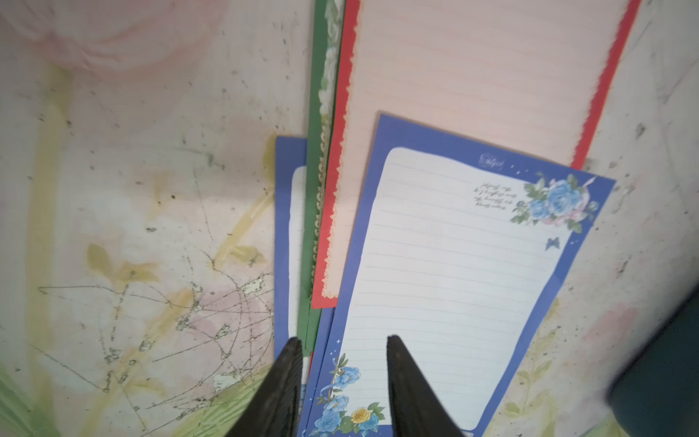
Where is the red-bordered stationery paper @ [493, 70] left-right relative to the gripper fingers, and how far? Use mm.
88 mm to the right.
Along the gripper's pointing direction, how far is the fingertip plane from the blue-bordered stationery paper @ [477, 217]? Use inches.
Approximately 3.4 in.
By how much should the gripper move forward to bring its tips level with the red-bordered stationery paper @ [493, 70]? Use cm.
Approximately 10.2 cm.
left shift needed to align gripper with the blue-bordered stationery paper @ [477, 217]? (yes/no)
No.
